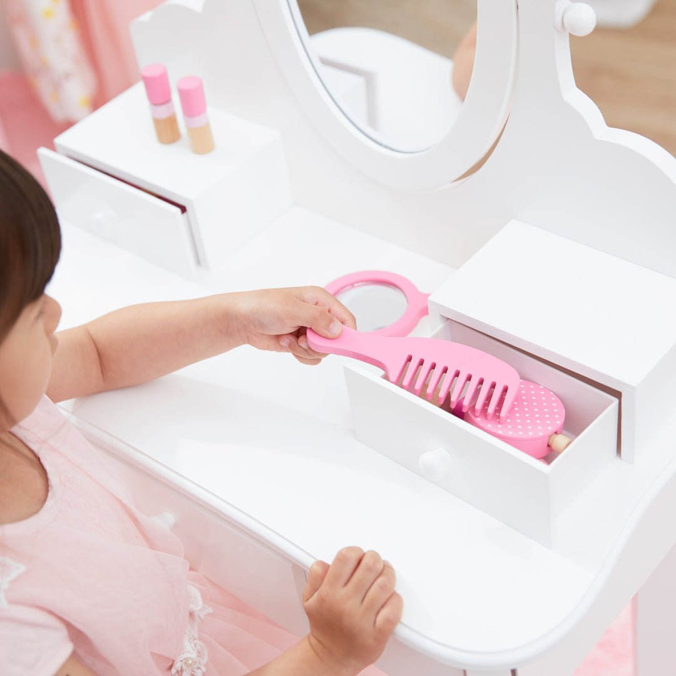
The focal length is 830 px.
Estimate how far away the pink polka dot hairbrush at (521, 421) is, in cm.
65.6
